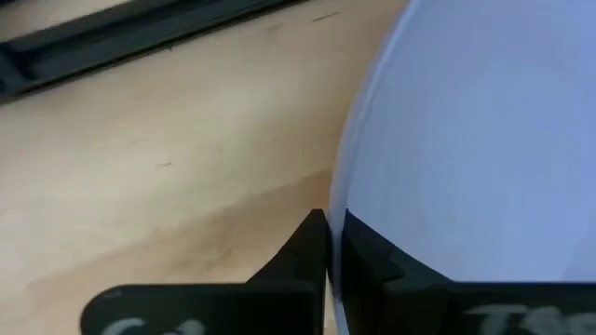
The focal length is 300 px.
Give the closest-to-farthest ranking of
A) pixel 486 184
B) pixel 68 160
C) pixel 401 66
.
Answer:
pixel 401 66
pixel 486 184
pixel 68 160

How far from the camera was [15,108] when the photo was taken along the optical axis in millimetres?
159

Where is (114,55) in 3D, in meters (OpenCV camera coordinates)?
(-0.094, -0.058, 0.151)

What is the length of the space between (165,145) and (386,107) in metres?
0.12

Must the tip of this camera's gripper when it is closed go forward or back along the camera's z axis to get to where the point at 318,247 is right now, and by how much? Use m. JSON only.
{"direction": "back", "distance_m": 0.034}

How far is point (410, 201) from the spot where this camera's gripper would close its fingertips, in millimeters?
40

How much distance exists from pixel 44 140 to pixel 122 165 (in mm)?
42

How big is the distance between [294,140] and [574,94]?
13.9cm

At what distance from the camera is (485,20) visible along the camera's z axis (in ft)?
0.38

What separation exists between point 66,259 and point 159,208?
61mm

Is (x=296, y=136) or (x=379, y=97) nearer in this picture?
(x=379, y=97)

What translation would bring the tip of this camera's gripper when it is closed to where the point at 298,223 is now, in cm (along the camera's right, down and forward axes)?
(-1.1, 1.4, 7.6)

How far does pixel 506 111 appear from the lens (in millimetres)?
134

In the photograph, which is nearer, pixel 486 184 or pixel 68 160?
pixel 486 184

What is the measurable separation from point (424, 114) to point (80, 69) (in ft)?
0.54

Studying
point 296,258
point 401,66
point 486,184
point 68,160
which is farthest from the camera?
point 68,160

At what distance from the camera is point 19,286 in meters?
0.17

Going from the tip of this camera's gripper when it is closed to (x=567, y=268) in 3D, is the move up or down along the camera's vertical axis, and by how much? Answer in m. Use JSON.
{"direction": "down", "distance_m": 0.034}

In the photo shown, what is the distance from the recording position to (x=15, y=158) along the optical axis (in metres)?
0.16

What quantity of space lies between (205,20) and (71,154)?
10.4cm

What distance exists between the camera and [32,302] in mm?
175

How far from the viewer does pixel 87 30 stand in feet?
0.48

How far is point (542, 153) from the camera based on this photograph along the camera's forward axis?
14.5cm

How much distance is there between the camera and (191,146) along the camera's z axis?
0.17 m

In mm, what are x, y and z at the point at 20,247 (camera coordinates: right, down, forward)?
(-159, 44, 170)

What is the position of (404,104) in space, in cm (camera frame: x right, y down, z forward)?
(4.0, -2.5, 11.5)
